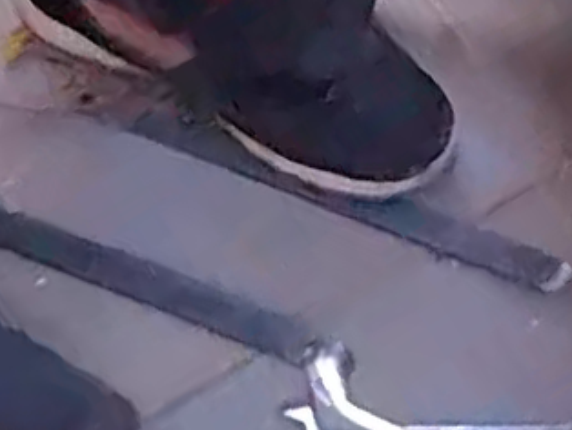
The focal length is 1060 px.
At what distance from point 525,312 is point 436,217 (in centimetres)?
6.9

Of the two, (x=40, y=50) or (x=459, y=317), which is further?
(x=40, y=50)

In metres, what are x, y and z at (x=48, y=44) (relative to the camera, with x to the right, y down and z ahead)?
(-0.134, -0.097, 0.615)

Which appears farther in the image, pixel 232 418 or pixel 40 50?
pixel 40 50

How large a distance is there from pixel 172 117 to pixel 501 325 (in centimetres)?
21.2

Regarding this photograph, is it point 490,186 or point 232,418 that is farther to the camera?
point 490,186

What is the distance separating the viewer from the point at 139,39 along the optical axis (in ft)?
1.773

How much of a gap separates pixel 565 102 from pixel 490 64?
5.1 centimetres

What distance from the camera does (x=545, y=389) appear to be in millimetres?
537

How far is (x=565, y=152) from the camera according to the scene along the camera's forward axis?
592 mm

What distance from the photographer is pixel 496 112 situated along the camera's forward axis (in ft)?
2.001

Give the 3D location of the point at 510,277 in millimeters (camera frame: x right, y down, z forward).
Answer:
(119, 34, 559)

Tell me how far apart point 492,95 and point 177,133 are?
183mm

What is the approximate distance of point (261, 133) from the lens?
22.51 inches

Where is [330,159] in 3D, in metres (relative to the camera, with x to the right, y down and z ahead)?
(0.024, -0.029, 0.561)

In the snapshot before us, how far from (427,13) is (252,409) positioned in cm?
25.4

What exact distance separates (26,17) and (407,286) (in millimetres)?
272

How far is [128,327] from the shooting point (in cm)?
56.0

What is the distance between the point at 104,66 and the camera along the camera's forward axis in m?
0.603

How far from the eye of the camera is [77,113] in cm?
61.0

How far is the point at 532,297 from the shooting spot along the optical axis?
555 millimetres
